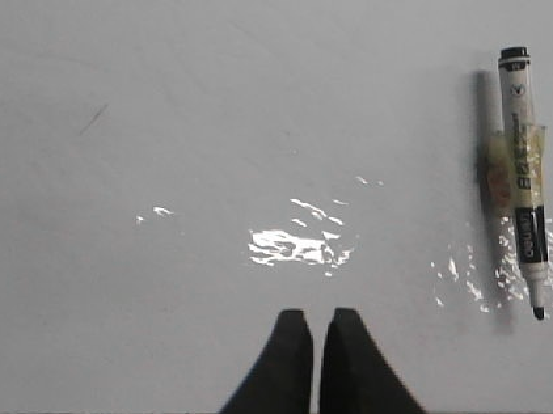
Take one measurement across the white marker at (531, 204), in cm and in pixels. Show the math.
True size ≈ 13.2 cm
Edge pixels: (515, 47), (543, 317)
Size in pixels = √((543 − 515)² + (317 − 47)²) = 271 px
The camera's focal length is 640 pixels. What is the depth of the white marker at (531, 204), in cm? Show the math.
Depth = focal length × true size ÷ size in pixels = 640 × 13.2 ÷ 271 = 31.2 cm
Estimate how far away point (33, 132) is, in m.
0.267
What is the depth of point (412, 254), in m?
0.324
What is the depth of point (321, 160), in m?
0.308
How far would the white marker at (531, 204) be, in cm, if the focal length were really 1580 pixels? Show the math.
Depth = focal length × true size ÷ size in pixels = 1580 × 13.2 ÷ 271 = 77.0 cm
